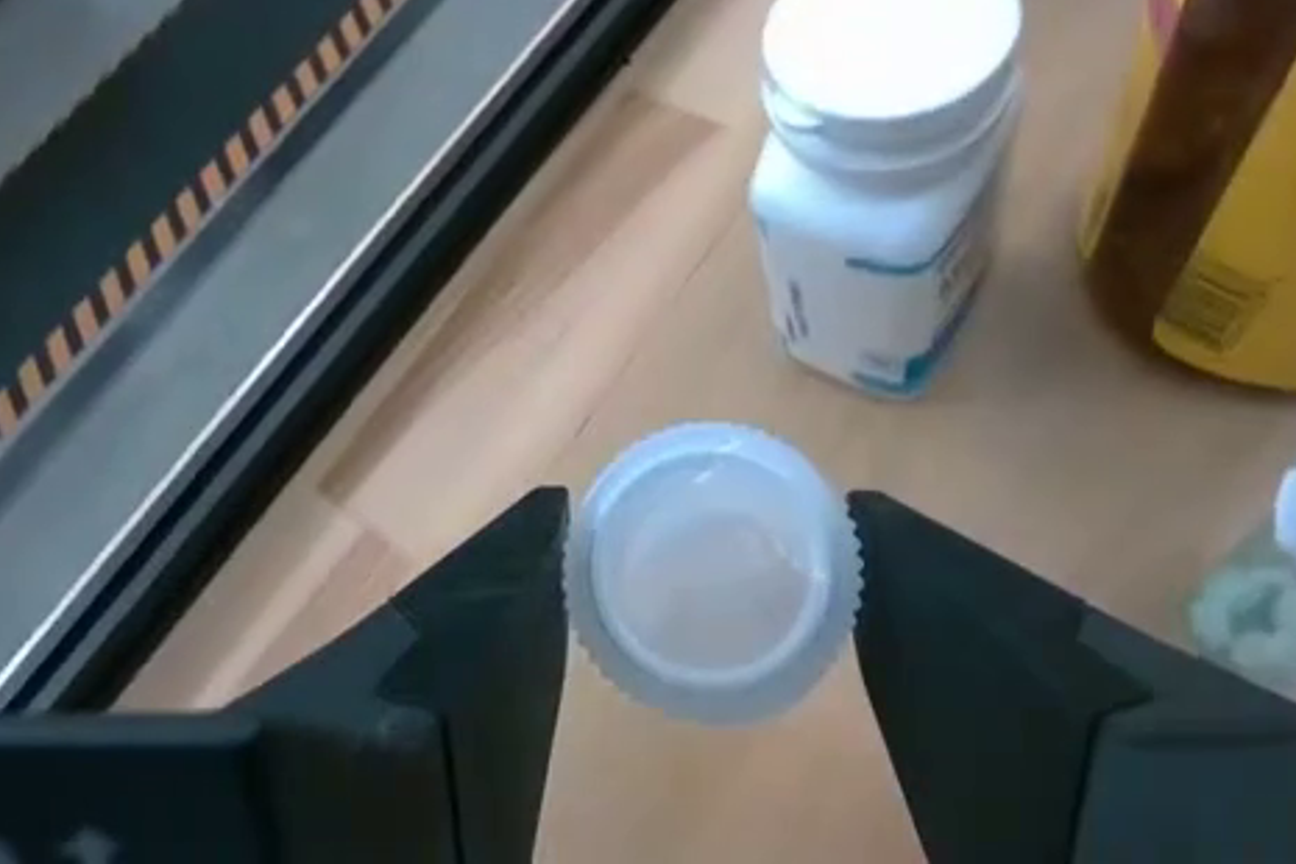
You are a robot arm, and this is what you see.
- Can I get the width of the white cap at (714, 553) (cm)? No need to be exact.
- 3 cm
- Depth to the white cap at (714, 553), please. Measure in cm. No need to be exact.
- 10 cm
